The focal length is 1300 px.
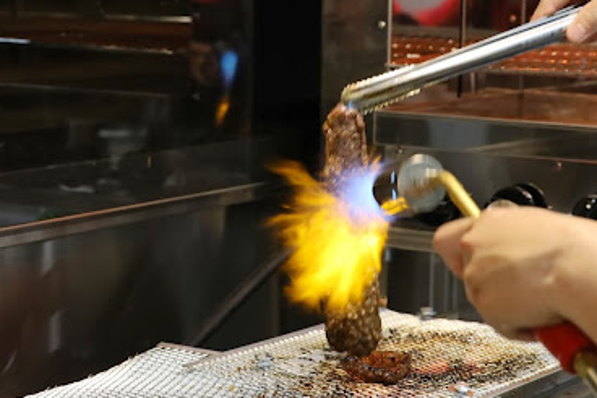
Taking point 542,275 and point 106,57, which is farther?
point 106,57

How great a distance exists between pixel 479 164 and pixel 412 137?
16 cm

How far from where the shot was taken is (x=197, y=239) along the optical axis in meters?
3.05

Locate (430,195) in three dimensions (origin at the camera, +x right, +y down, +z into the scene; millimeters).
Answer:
(139, -3, 1365)

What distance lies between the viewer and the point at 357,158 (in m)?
2.11

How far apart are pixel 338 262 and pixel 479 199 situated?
2.51 ft

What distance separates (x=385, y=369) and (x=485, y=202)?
905mm

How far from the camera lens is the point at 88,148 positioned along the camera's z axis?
275 cm

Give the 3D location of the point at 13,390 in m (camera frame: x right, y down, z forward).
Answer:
(-0.55, 0.37, 2.54)

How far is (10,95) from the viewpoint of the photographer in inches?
99.5

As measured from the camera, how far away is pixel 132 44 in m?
2.87

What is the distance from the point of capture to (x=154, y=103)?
295 cm

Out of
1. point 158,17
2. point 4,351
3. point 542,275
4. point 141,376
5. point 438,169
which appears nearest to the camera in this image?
point 542,275

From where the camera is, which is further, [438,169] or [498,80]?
[498,80]

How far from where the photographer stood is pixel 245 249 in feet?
10.6

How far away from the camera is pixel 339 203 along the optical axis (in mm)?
2161

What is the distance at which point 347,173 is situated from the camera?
211 centimetres

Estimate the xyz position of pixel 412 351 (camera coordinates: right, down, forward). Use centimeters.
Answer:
(19, 26, 219)

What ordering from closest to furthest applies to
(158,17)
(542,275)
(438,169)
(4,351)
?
(542,275) < (438,169) < (4,351) < (158,17)

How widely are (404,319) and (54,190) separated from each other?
0.76 m

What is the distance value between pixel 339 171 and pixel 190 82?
1.05m

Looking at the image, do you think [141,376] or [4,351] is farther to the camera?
[4,351]

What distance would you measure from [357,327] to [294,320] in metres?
1.25
